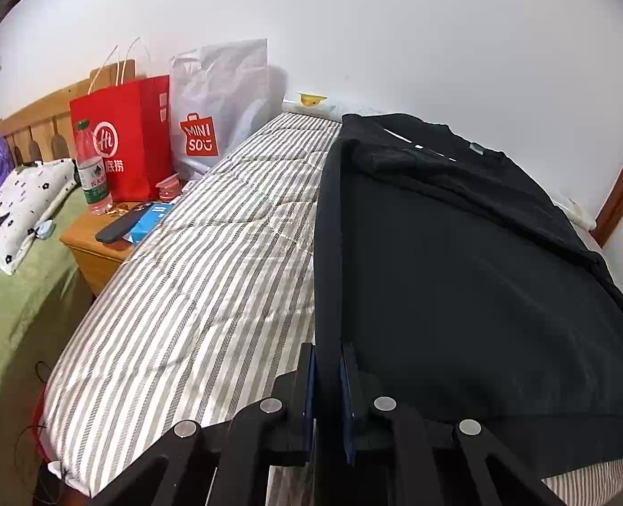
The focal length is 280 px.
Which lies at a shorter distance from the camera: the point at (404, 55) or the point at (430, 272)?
the point at (430, 272)
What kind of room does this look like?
It looks like a bedroom.
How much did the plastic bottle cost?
Can't tell from the photo.
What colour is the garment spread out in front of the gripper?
The garment is black.
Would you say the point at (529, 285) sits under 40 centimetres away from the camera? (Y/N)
Y
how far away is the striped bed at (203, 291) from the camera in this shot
17.7 centimetres
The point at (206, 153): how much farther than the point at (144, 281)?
34.8 centimetres
